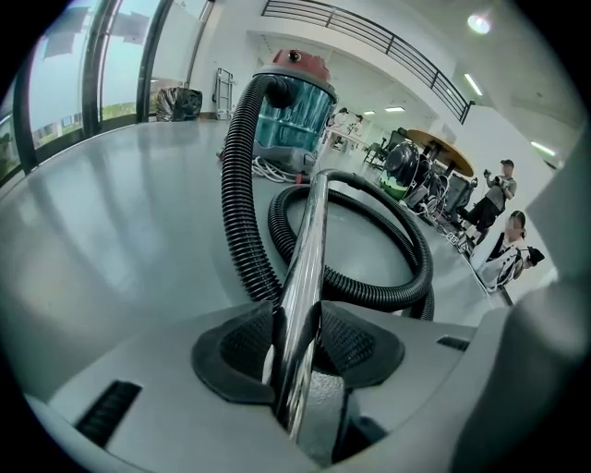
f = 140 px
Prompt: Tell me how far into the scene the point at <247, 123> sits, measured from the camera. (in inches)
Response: Estimated at 5.3 in.

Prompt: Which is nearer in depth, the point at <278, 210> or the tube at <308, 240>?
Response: The tube at <308, 240> is closer to the camera.

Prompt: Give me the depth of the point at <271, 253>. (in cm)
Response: Roughly 22.9 cm from the viewpoint.

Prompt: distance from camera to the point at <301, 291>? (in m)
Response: 0.107 m, roughly.

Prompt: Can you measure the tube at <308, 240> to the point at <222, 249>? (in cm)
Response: Looks like 14.6 cm.

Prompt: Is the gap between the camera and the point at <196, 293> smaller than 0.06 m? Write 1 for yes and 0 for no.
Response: 0

